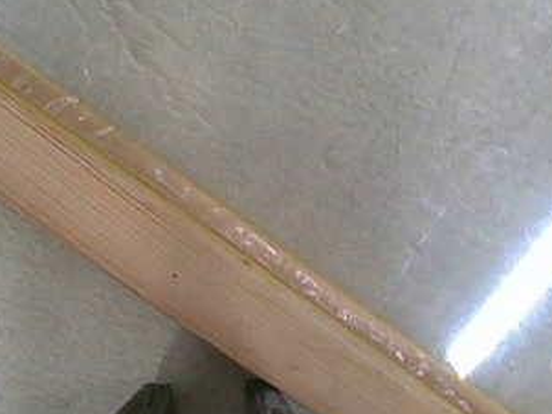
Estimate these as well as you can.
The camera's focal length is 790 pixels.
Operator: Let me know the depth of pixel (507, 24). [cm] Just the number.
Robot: 15.3
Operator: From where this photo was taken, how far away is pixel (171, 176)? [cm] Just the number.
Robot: 14.4
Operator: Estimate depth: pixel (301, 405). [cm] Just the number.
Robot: 14.7
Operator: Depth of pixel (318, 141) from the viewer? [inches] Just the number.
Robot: 5.8
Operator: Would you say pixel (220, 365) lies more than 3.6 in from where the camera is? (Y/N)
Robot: Y
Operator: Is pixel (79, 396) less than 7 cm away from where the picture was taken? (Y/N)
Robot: N
